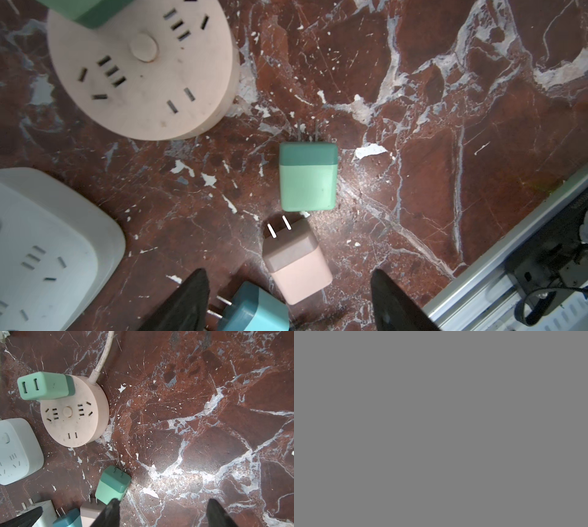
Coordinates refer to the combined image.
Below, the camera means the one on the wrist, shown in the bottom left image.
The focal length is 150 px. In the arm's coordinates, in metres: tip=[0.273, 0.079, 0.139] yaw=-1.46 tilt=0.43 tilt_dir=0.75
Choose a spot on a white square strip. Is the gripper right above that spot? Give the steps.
White square strip: pixel (10, 450)
Where the gripper would land: (183, 443)
Error right in the picture ≈ -0.289 m
Error up in the picture ≈ -0.021 m
Picture right, in the arm's axes = (cos(yaw), sin(yaw)) = (cos(-1.46), sin(-1.46)) = (0.111, -0.994)
Picture up, in the arm's axes = (-sin(yaw), cos(yaw)) = (0.994, 0.111)
Move = error right × picture right + error up × picture up = -0.289 × (0.111, -0.994) + (-0.021) × (0.994, 0.111) = (-0.053, 0.285) m
Goal = tip + move = (0.273, 0.079) + (-0.053, 0.285) = (0.220, 0.364) m
Length of the move = √((-0.053)² + 0.285²) = 0.290 m
Lined up (within 0.02 m)? 0.290 ≥ 0.02, so no
